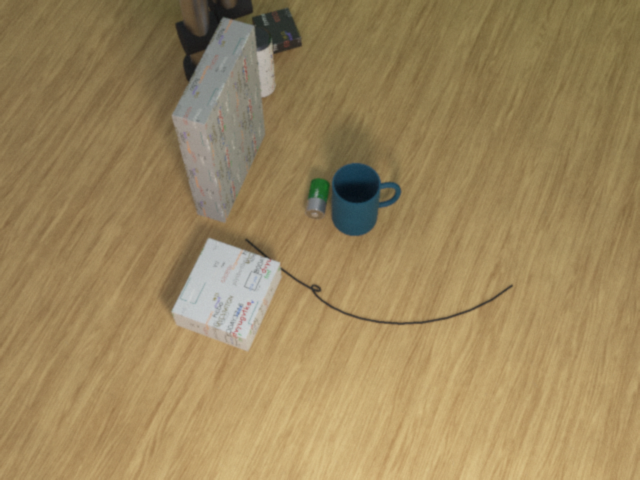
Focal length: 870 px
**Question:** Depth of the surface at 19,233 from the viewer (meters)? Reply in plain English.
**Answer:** In this image, the depth of the surface at 19,233 is roughly 1.43 m.

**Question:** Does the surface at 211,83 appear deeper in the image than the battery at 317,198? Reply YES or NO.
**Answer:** NO

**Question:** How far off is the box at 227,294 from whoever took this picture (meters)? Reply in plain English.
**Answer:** The box at 227,294 is at a depth of 1.32 m.

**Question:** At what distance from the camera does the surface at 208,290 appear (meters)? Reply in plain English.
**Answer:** Looking through the camera, the surface at 208,290 is about 1.33 m away.

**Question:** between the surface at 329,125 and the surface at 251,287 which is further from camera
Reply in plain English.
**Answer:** Looking at the surface at 329,125 and the surface at 251,287, the one further back is the surface at 329,125.

